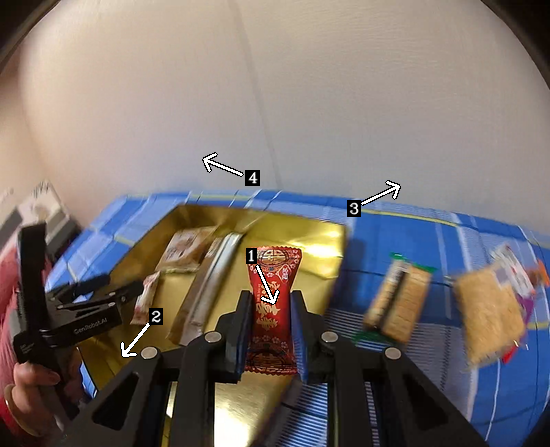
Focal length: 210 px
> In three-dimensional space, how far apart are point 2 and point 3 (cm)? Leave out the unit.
48
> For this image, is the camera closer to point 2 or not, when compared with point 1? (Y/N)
N
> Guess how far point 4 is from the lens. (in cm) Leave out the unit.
43
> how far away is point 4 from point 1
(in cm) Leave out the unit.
41
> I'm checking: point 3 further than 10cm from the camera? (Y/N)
Y
